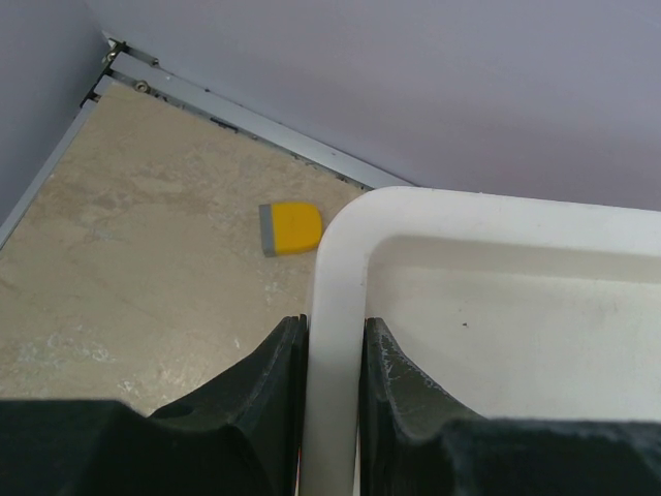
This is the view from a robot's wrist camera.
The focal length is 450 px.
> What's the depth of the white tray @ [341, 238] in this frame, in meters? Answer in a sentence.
From the lens, the white tray @ [341, 238] is about 0.130 meters away.
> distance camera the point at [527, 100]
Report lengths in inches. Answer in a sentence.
In camera coordinates, the point at [527, 100] has a depth of 11.4 inches.
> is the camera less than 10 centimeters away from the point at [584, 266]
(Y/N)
N
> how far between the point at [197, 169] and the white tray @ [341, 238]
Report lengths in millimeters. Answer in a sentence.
Between the point at [197, 169] and the white tray @ [341, 238], the distance is 322 millimeters.
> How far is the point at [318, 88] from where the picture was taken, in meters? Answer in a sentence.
The point at [318, 88] appears at a camera distance of 0.381 meters.
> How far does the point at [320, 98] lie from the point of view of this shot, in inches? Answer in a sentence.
Relative to the camera, the point at [320, 98] sits at a depth of 15.4 inches.
